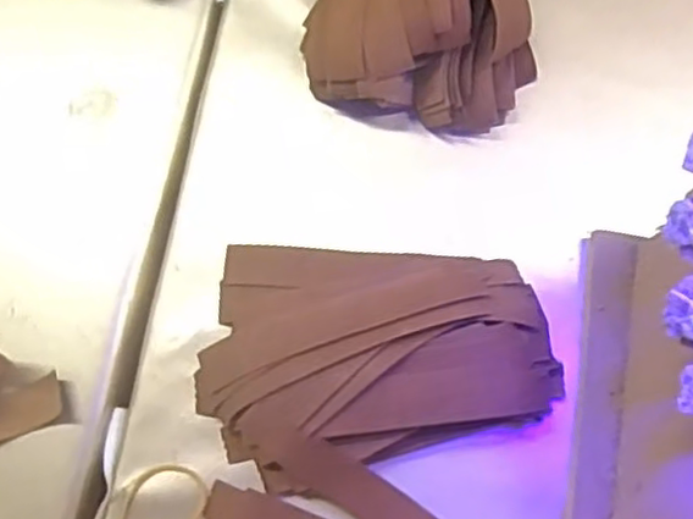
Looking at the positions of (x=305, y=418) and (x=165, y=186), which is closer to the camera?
(x=305, y=418)

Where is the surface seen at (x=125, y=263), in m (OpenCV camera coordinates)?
(-0.100, 0.001, 0.370)

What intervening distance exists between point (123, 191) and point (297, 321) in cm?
10.8

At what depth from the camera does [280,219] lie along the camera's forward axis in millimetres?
364

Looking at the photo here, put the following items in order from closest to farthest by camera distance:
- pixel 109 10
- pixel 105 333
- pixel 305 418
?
pixel 305 418
pixel 105 333
pixel 109 10

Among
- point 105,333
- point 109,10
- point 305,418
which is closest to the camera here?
point 305,418

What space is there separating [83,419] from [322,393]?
108 mm

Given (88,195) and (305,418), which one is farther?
(88,195)

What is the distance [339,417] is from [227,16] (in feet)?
0.655

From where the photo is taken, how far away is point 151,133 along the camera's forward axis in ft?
1.267

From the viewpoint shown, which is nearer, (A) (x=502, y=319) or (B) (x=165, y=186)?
(A) (x=502, y=319)

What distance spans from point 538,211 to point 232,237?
13.7cm

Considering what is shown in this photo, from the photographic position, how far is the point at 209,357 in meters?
0.343

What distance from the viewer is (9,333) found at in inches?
14.08

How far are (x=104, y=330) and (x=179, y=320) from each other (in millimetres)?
36

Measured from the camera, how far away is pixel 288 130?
37.4 cm

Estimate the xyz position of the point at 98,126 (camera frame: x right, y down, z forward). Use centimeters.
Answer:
(-11.7, -6.3, 38.6)

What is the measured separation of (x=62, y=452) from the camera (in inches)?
13.69

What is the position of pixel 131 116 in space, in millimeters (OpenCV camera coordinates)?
(-102, -68, 389)

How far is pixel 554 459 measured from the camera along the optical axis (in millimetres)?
330

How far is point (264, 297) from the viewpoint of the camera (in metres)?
0.351

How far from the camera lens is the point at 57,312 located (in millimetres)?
361

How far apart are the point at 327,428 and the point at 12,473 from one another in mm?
137
